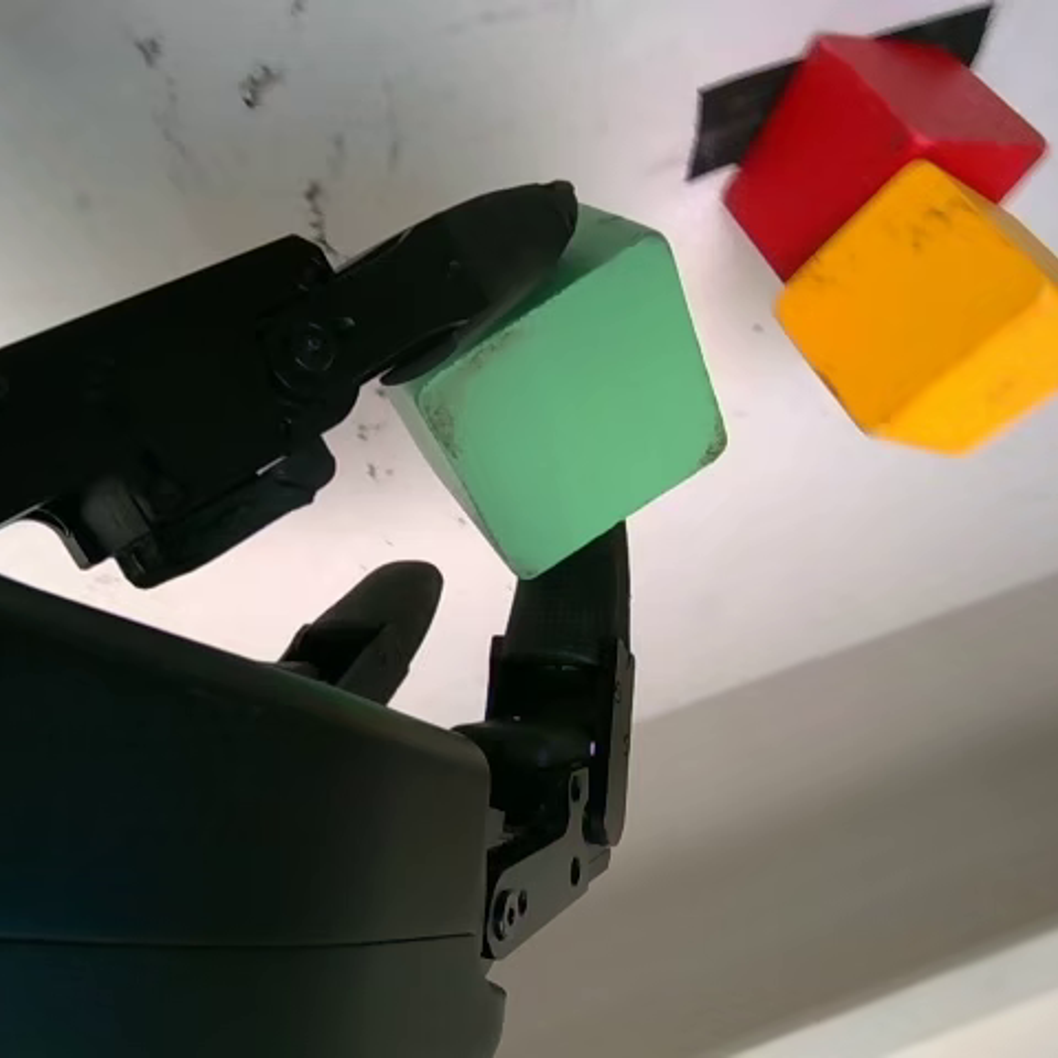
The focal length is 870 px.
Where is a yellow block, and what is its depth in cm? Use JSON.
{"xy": [933, 314], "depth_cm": 19.1}
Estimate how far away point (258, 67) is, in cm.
18.3
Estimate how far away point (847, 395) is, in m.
0.206
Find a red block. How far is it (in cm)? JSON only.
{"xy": [869, 104], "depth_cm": 20.3}
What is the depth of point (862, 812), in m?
0.722
